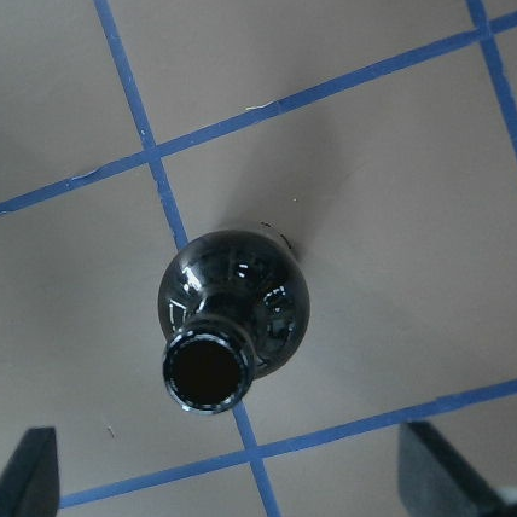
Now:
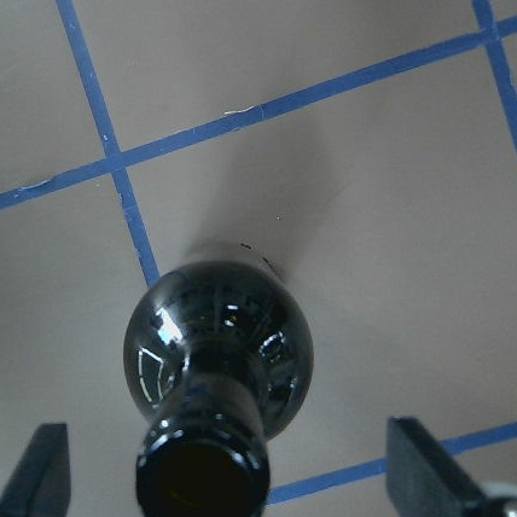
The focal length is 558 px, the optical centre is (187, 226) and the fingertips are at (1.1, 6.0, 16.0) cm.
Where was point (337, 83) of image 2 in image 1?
[346, 80]
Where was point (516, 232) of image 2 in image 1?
[511, 209]
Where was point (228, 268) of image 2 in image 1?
[243, 235]
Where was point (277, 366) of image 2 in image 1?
[278, 314]
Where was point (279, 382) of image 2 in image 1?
[279, 325]
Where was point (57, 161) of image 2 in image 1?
[102, 154]
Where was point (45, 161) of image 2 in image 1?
[92, 154]
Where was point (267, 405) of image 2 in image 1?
[266, 340]
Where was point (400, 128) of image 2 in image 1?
[403, 118]
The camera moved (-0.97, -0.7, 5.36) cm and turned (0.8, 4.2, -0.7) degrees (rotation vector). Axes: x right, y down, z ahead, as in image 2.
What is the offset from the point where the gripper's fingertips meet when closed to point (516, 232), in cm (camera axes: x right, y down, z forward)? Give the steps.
In image 1: (511, 209)
Lens distortion: small
Corrected for the turn = (511, 209) rotated by (-0.8, -4.2, 0.7) degrees = (458, 221)
Shift in x = 458 - 516 = -58 px
Pixels from centre = 458 - 187 = 271 px
Depth = (focal length × move right - pixels from centre × move ahead) / shift = (558 × (-0.97) - 271 × 5.36) / (-58) = (-541.26 - 1452.56) / (-58) = -1993.82 / (-58) = 34.4 cm
Right of the camera = (x - centre x) × depth / focal length = (516 - 187) × 34.4 / 558 = 20.3 cm
Down from the camera = (y - centre y) × depth / focal length = (232 - 226) × 34.4 / 558 = 0.4 cm
Offset = (right, down, depth) - fingertips = (20.3, 0.4, 34.4) - (1.1, 6.0, 16.0) = (19.2, -5.6, 18.4) cm
Between the fingers? no
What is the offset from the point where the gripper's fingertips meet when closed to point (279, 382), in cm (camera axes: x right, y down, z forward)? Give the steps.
In image 1: (279, 325)
Lens distortion: small
Corrected for the turn = (279, 325) rotated by (-0.8, -4.2, 0.7) degrees = (236, 333)
Shift in y = 333 - 382 = -49 px
Pixels from centre = 333 - 226 = 107 px
Depth = (focal length × move down - pixels from centre × move ahead) / shift = (558 × (-0.7) - 107 × 5.36) / (-49) = (-390.6 - 573.52) / (-49) = -964.12 / (-49) = 19.7 cm
Right of the camera = (x - centre x) × depth / focal length = (279 - 187) × 19.7 / 558 = 3.2 cm
Down from the camera = (y - centre y) × depth / focal length = (382 - 226) × 19.7 / 558 = 5.5 cm
Offset = (right, down, depth) - fingertips = (3.2, 5.5, 19.7) - (1.1, 6.0, 16.0) = (2.1, -0.5, 3.7) cm
Between the fingers? no
